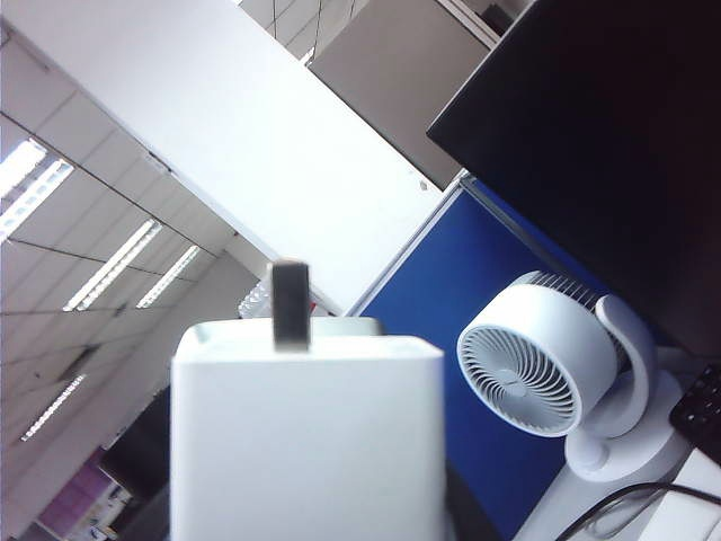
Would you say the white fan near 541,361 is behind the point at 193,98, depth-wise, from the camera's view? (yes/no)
no

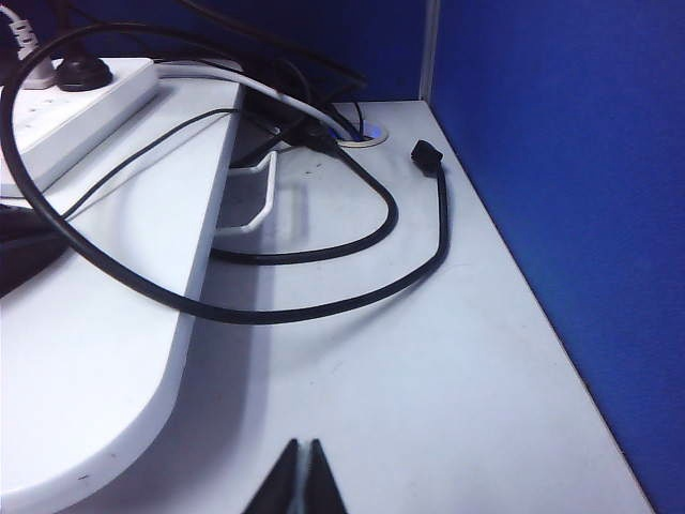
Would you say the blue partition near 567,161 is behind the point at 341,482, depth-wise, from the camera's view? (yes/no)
yes

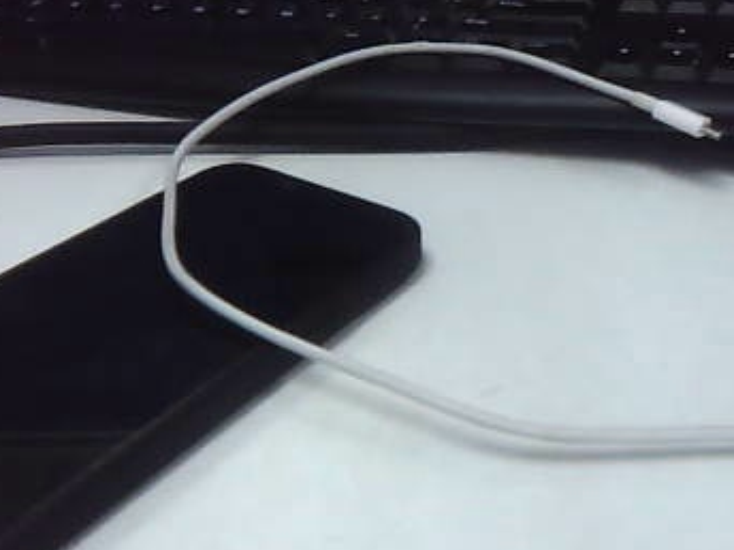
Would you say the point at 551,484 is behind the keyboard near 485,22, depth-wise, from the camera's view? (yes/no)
no

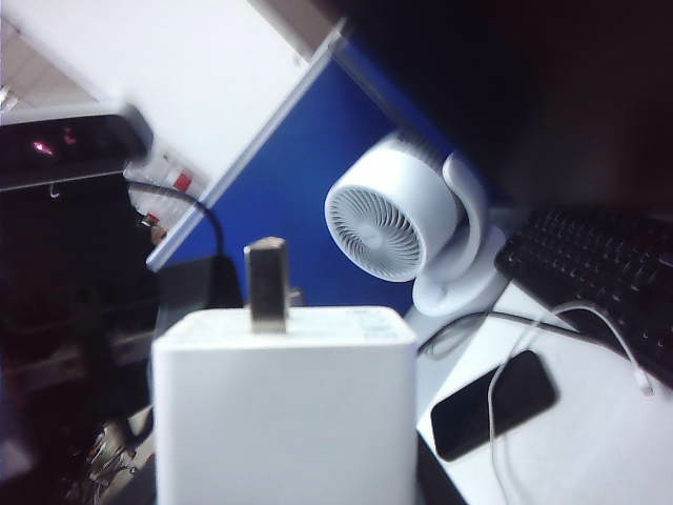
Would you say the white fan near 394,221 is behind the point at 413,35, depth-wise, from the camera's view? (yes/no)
yes

